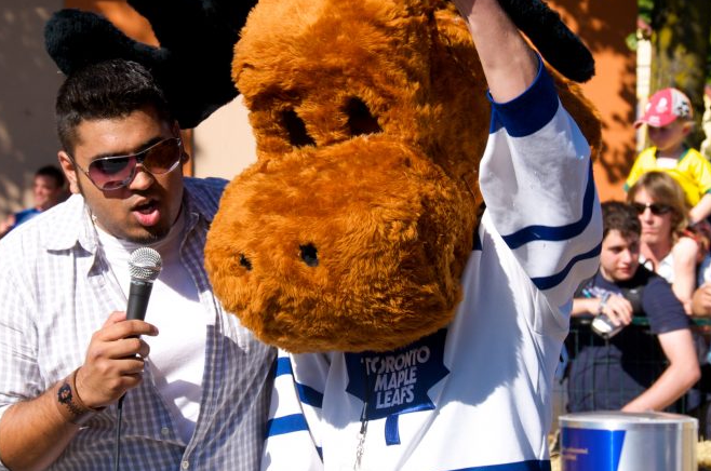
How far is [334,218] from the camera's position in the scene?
226 centimetres

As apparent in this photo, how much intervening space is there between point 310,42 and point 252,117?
228 mm

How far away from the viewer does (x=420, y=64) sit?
2.39 meters

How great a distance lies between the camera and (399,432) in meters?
2.48

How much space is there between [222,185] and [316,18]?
1.08m

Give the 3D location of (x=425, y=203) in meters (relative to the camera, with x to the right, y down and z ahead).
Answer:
(0.13, -0.06, 2.30)

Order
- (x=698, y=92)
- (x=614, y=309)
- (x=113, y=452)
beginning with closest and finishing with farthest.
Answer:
(x=113, y=452) → (x=614, y=309) → (x=698, y=92)

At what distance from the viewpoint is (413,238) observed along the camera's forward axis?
7.43 ft

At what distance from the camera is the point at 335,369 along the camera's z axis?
2.63m

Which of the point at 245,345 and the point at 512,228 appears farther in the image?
the point at 245,345

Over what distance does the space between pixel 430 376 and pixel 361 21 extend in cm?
73

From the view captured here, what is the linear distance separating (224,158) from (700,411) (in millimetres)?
6074

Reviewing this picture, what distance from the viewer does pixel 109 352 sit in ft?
8.44

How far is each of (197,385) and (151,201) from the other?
45 cm

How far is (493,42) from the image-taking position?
2210 mm

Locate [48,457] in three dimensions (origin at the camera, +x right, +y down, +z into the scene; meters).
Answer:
(-0.70, 0.50, 2.77)

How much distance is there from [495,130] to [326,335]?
0.51 meters

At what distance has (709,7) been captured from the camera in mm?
9281

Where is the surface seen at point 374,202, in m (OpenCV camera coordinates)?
(0.03, -0.06, 2.26)

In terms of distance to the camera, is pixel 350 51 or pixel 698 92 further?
pixel 698 92

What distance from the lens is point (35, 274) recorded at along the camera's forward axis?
2.92 m

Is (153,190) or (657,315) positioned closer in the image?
(153,190)

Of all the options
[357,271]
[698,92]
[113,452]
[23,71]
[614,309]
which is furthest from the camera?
[23,71]
